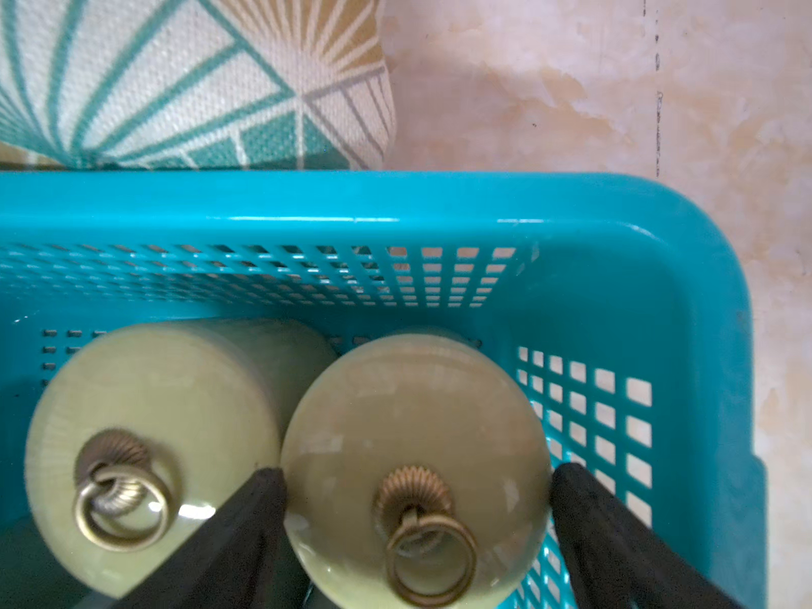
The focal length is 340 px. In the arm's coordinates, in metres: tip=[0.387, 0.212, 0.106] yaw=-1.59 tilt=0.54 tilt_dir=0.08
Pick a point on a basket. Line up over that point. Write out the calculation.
Basket: pixel (346, 205)
Where the gripper would land: (414, 495)
Offset right in the picture ~ -0.017 m
Offset up in the picture ~ 0.071 m
Picture right, in the arm's axes = (cos(yaw), sin(yaw)) = (cos(-1.59), sin(-1.59)) = (-0.019, -1.000)
Picture up, in the arm's axes = (-sin(yaw), cos(yaw)) = (1.000, -0.019)
Move = offset right * picture right + offset up * picture up = -0.017 * (-0.019, -1.000) + 0.071 * (1.000, -0.019) = (0.071, 0.016) m
Goal = tip + move = (0.387, 0.212) + (0.071, 0.016) = (0.458, 0.228) m
Length of the move = sqrt(0.071**2 + 0.016**2) = 0.073 m
Lined up before moving (within 0.02 m)? 0.073 >= 0.02, so no
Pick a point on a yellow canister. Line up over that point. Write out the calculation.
Yellow canister: pixel (413, 411)
Where the gripper would land: (414, 495)
Offset right in the picture ~ 0.000 m
Offset up in the picture ~ 0.022 m
Picture right, in the arm's axes = (cos(yaw), sin(yaw)) = (cos(-1.59), sin(-1.59)) = (-0.019, -1.000)
Picture up, in the arm's axes = (-sin(yaw), cos(yaw)) = (1.000, -0.019)
Move = offset right * picture right + offset up * picture up = 0.000 * (-0.019, -1.000) + 0.022 * (1.000, -0.019) = (0.022, 0.000) m
Goal = tip + move = (0.387, 0.212) + (0.022, 0.000) = (0.409, 0.212) m
Length of the move = sqrt(0.022**2 + 0.000**2) = 0.022 m
Lined up before moving (within 0.02 m)? 0.022 >= 0.02, so no
